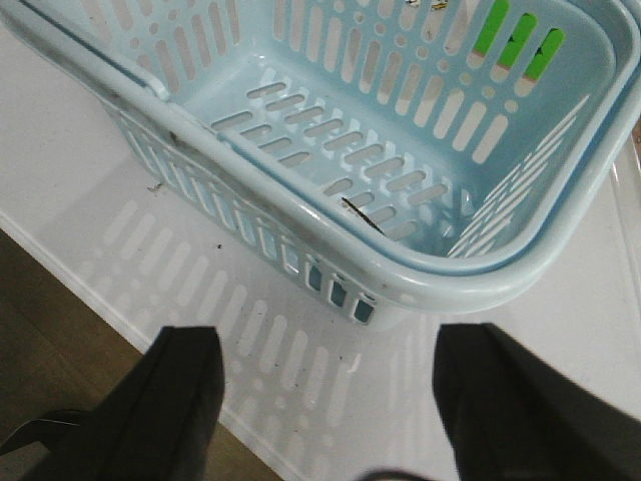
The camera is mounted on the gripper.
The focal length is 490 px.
Estimate the true distance between the point at (109, 441) and the point at (602, 162). In centimetres, please. Answer: 21.8 cm
I want to know how far the point at (265, 270) is from the camera. In centimetres, please. Answer: 38.2 cm
Give the depth of the point at (115, 464) relative to the camera. In centimetres, please. Answer: 7.3 cm
I'd like to know how much farther the point at (53, 77) is than the point at (602, 162) from where the camera is. In centimetres, please. Answer: 23.3 cm
which one is more distant the point at (65, 88) or the point at (109, 441) Answer: the point at (65, 88)
